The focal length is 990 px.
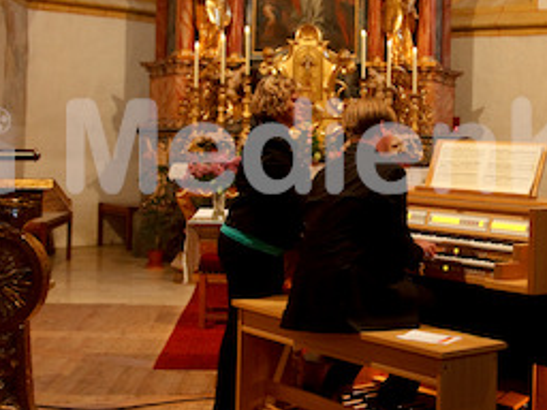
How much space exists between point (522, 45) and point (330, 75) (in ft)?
9.68

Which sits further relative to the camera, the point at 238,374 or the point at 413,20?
the point at 413,20

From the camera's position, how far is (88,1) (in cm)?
1336

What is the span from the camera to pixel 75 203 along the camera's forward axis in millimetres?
13353

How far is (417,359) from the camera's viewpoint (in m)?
4.07

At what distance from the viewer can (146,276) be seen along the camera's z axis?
1095 cm

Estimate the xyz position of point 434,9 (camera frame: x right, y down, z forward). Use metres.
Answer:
(2.04, -2.48, 12.37)

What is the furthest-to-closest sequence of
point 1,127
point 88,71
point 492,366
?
point 88,71 → point 1,127 → point 492,366

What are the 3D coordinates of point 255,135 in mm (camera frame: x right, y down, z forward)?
(-87, -343, 4912)

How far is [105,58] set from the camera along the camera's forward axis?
13554 mm

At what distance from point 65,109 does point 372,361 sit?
9.77 m

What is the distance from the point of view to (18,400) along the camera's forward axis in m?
3.82

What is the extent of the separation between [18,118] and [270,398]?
8.47 m

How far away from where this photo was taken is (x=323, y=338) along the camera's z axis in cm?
451

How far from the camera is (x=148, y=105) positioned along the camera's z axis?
44.9 ft

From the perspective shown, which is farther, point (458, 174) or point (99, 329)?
point (99, 329)

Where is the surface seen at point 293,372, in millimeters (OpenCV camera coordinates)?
(114, 896, 5389)

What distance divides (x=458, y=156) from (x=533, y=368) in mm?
1205

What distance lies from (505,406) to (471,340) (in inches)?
48.5

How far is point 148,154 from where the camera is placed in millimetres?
12588

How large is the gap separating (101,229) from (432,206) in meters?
9.18

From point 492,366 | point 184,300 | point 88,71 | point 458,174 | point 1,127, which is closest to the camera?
point 492,366

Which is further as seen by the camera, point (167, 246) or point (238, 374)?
point (167, 246)
